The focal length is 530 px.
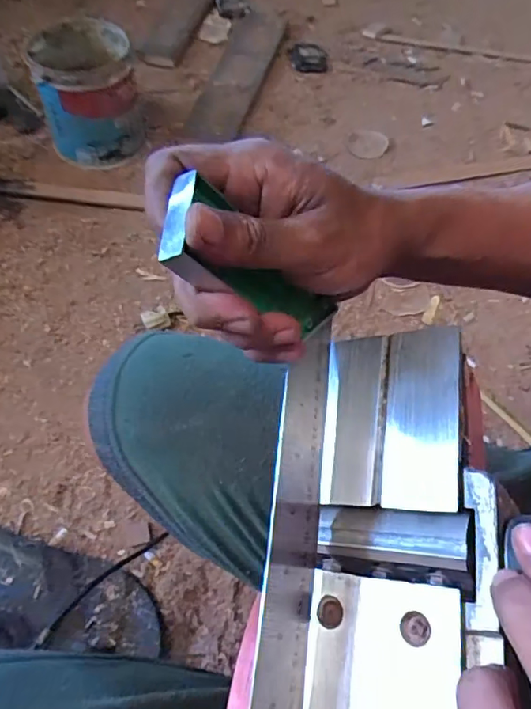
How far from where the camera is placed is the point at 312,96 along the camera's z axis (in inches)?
48.96

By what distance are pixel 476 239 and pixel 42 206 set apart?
36.36 inches

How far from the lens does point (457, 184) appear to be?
111.0 centimetres

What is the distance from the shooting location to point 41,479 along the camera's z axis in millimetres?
701

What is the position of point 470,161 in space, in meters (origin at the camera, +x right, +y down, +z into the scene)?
(0.440, -0.415, 1.130)

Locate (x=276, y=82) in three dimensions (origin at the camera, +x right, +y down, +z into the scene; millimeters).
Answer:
(27, -651, 1257)

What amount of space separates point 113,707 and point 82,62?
115.7 cm

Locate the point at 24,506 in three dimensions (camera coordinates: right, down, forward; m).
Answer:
(-0.315, 0.198, 0.682)

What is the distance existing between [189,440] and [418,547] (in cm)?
14.7

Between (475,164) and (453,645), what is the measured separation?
3.656ft

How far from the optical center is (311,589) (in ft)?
0.812

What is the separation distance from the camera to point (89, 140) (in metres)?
1.041

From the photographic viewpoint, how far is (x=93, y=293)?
0.890 meters

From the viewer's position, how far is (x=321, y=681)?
232 mm

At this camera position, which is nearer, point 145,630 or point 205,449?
point 205,449

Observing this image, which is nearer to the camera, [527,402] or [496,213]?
[496,213]

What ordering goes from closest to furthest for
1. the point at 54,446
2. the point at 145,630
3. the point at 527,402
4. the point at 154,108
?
the point at 145,630
the point at 54,446
the point at 527,402
the point at 154,108

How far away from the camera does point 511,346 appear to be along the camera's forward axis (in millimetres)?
856

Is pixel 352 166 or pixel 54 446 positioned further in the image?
pixel 352 166

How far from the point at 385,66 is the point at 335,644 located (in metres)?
1.474

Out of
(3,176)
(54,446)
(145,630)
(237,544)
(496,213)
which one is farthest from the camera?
(3,176)

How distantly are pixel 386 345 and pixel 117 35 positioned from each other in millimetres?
1023

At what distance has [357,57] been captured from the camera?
139.0cm
